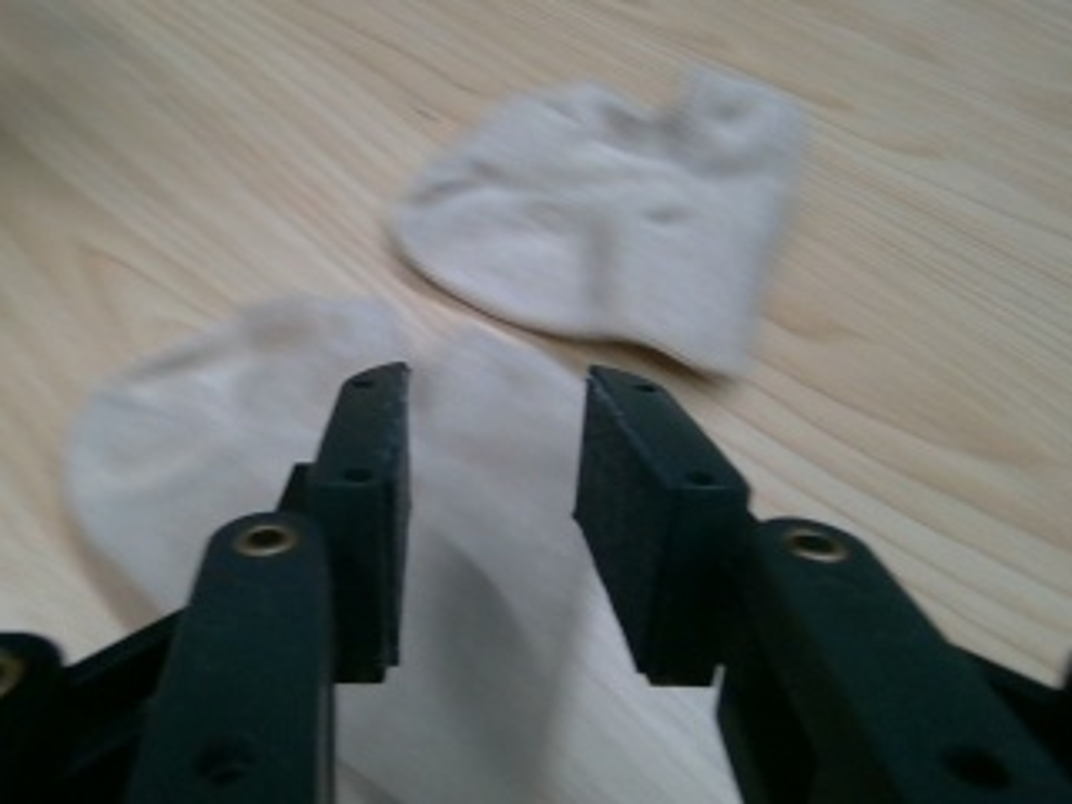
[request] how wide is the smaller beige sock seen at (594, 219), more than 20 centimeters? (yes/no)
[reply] no
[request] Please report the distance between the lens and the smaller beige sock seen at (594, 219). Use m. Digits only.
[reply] 0.180
